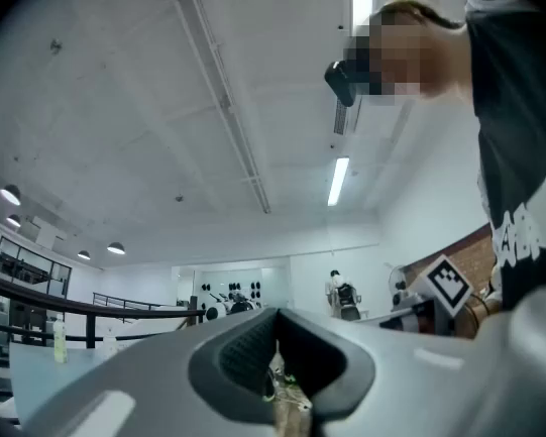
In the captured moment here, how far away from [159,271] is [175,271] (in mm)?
655

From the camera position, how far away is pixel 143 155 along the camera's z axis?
8.136 ft

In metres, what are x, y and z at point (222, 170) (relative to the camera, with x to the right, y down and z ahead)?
(-1.072, -1.044, 3.132)

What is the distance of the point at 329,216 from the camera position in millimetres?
3965

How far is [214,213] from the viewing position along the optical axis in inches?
174.52

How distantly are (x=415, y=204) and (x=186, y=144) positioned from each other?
4651 mm

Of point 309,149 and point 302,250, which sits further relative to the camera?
point 302,250

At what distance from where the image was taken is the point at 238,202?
4.139 metres

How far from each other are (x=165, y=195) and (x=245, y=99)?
3.110 metres

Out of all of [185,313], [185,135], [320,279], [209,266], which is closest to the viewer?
[185,313]

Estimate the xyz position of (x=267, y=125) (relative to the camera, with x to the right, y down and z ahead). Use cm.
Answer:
(-8.6, -150.3, 228.9)

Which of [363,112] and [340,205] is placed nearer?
[363,112]

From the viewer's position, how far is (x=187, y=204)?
3.976 metres

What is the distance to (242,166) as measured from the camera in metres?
2.804

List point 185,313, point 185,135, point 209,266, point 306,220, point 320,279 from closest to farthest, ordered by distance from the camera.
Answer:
point 185,313 → point 185,135 → point 320,279 → point 306,220 → point 209,266

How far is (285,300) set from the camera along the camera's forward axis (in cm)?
504.4

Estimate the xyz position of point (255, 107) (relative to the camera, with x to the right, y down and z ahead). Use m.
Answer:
(-0.259, -1.656, 2.023)

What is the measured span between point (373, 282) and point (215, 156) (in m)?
4.563

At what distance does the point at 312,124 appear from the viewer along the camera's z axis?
2.269m

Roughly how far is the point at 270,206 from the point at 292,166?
128.9cm

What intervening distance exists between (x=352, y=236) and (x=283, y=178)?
7.551 ft

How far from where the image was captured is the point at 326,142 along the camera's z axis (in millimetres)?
2557

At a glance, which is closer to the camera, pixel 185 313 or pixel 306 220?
pixel 185 313
